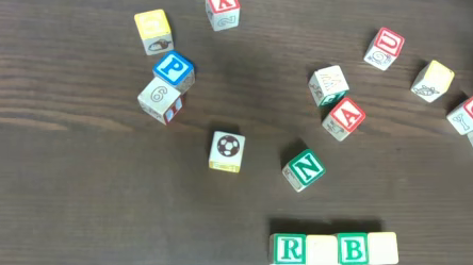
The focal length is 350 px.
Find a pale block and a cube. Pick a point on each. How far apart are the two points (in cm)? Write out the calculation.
Pale block: pixel (322, 244), depth ~ 32.2 cm
Cube: pixel (151, 20), depth ~ 34.8 cm
Offset in the image plane ~ 27.7 cm
Depth offset = 34.8 - 32.2 = 2.6 cm
Distance = sqrt(offset in the image plane**2 + depth offset**2) = sqrt(27.7**2 + 2.6**2) = 27.8 cm
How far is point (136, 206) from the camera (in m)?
0.332
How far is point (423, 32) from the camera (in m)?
0.439
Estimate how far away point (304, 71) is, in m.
0.397
